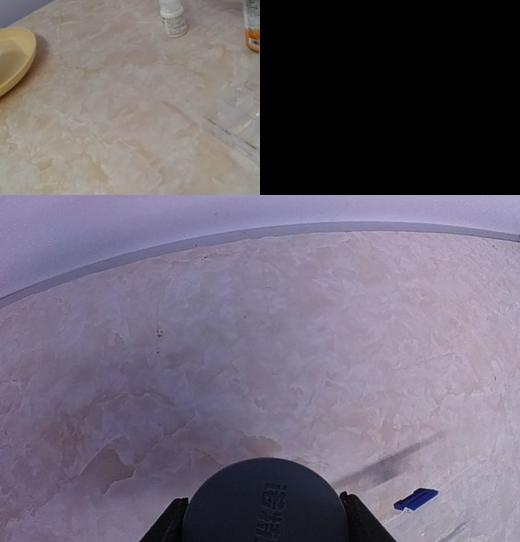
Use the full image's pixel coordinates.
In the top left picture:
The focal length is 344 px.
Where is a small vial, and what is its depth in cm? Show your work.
Pixel: (172, 14)
Edges: (162, 18), (183, 12)
Size in pixels = √((183 − 162)² + (18 − 12)²) = 22 px
Physical size ≈ 3.2 cm
Depth = focal length × physical size / size in pixels = 344 × 3.2 / 22 = 50.0 cm
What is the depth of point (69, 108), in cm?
44.3
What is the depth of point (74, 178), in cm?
36.0
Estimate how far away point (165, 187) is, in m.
0.33
